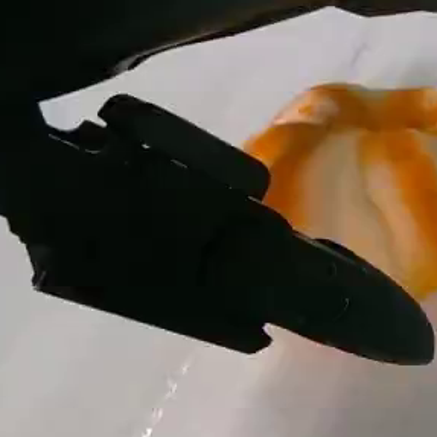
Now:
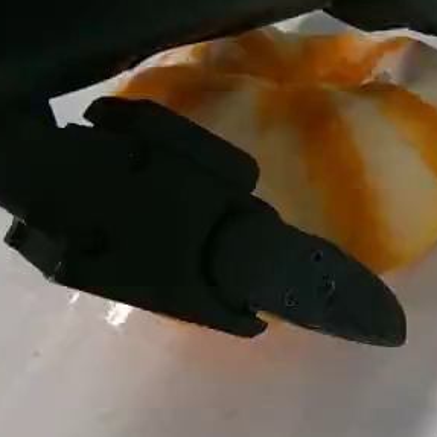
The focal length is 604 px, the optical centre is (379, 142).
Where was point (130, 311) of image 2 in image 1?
hidden
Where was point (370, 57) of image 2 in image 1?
out of view
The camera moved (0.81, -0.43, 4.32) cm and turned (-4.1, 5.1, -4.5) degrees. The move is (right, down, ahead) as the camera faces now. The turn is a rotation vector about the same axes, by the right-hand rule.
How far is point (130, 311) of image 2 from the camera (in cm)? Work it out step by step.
Match in image 1: hidden, so can't triangulate
Depth by eye ~ 16.9 cm
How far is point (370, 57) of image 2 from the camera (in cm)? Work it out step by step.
Match in image 1: out of view, so can't triangulate
Depth by eye ~ 17.2 cm
